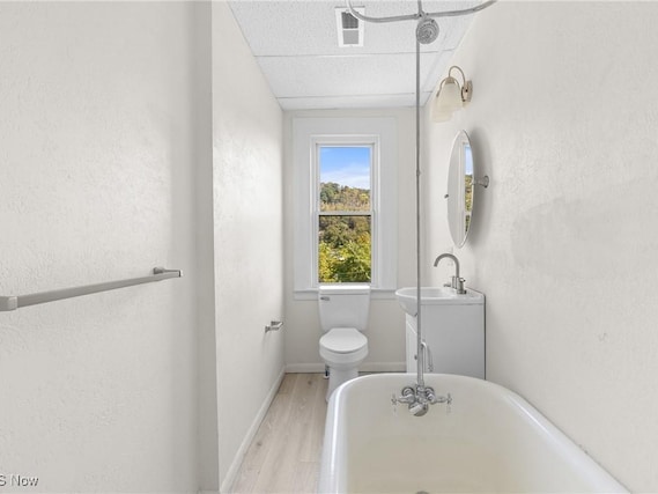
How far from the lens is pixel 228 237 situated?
1.79m

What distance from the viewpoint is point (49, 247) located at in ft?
2.77

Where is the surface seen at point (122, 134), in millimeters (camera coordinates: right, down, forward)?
(-609, -331, 1109)

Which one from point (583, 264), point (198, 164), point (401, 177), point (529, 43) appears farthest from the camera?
point (401, 177)

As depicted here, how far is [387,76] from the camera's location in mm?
2519

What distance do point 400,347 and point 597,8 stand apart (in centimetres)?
270

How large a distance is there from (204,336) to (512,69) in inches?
66.3

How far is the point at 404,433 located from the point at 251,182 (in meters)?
1.54

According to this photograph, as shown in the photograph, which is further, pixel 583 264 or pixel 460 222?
pixel 460 222

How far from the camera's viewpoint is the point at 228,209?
180 centimetres

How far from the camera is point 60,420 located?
34.1 inches

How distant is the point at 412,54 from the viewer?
2227mm

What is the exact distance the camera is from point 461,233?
77.6 inches

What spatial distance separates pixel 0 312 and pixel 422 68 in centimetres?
243

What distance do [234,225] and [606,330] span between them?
157 centimetres

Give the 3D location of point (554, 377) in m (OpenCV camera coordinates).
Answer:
(0.72, 0.42, 1.14)

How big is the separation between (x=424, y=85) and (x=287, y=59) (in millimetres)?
1001

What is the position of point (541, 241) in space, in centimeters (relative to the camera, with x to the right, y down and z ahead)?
(73, -2, 123)

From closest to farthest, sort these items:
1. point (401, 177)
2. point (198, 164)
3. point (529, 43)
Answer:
point (529, 43)
point (198, 164)
point (401, 177)

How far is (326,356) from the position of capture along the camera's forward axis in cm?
252

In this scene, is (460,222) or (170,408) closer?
(170,408)

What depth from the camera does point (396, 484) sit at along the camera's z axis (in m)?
1.45

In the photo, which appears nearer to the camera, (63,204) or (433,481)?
(63,204)
